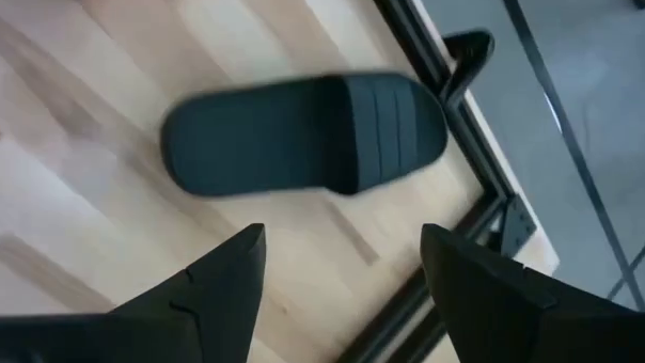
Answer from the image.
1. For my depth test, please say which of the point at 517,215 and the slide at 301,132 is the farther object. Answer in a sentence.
The point at 517,215 is the farther one.
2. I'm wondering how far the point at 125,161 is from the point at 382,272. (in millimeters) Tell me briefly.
About 253 millimetres apart.
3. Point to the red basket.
I'd need a view that shows the red basket, and this one doesn't.
